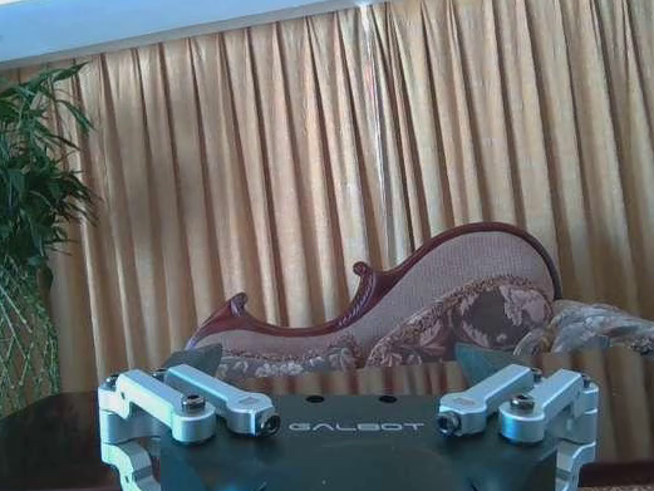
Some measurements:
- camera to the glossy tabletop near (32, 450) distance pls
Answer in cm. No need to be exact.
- 74 cm
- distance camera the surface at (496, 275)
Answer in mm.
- 1890 mm
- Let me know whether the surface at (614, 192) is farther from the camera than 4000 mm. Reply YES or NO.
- NO
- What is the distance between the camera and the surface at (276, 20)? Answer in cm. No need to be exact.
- 275 cm
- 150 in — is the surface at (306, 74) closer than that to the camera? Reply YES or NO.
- YES
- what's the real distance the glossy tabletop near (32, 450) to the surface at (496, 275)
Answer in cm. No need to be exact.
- 160 cm
